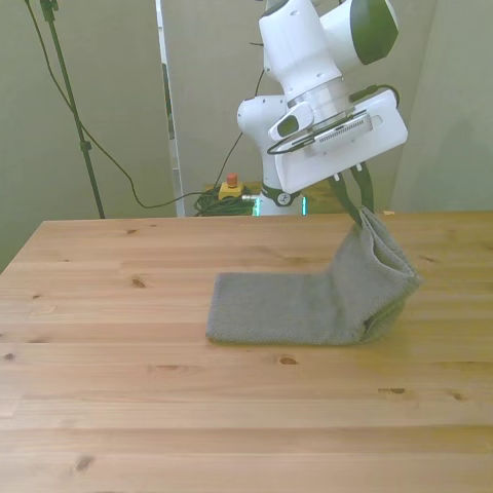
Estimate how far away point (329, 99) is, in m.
0.559
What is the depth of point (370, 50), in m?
0.592
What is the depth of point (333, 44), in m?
0.599
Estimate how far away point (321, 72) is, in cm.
55.5
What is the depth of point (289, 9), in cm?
53.8
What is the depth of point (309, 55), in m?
0.547
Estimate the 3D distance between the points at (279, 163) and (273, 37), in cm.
17.1
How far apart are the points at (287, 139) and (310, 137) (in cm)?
3.6
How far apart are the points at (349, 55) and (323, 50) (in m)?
0.077
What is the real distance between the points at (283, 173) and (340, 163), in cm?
8.4
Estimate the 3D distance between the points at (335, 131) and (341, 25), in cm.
15.4
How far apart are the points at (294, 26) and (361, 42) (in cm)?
11.4
